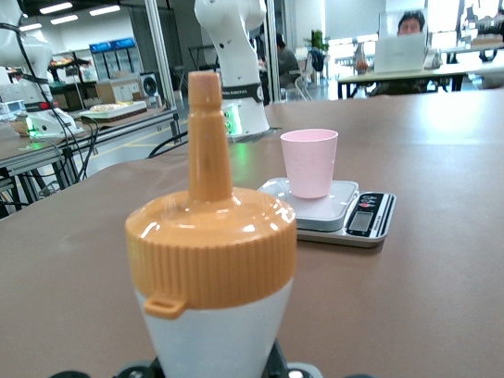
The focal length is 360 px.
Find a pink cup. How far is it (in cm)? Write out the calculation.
Pixel: (308, 148)
Edges: (284, 163), (333, 163)
Size in the image = 333 − 284 = 49 px
Physical size ≈ 6.5 cm
Distance = focal length × physical size / size in the image = 360 × 6.5 / 49 = 47.8 cm
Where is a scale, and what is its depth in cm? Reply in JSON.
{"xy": [353, 218], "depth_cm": 46.7}
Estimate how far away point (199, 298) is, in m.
0.092
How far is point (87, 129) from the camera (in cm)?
162.9
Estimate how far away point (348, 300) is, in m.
0.353
